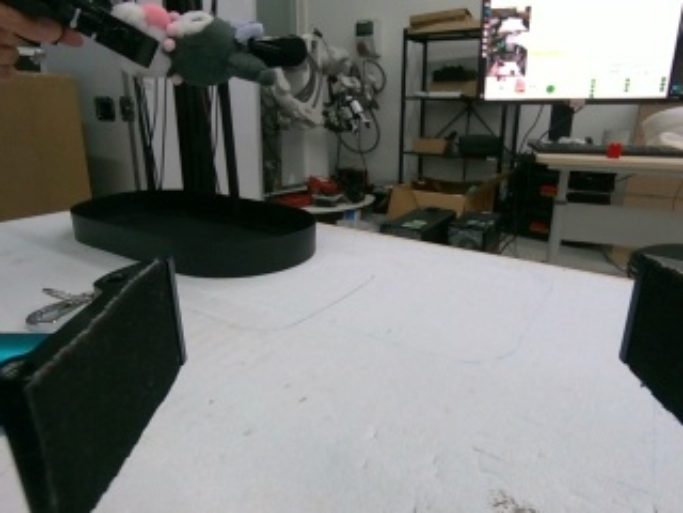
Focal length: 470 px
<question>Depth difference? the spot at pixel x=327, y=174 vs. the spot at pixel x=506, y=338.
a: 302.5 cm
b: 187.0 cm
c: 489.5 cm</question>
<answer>a</answer>
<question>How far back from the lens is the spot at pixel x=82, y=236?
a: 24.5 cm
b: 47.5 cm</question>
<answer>b</answer>
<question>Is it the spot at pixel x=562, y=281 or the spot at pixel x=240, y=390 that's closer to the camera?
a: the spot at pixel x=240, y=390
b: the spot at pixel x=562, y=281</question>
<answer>a</answer>
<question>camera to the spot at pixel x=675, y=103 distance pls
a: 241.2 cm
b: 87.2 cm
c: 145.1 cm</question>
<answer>c</answer>
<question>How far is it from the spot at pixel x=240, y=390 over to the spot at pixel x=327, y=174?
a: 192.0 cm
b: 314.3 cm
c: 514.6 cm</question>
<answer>b</answer>
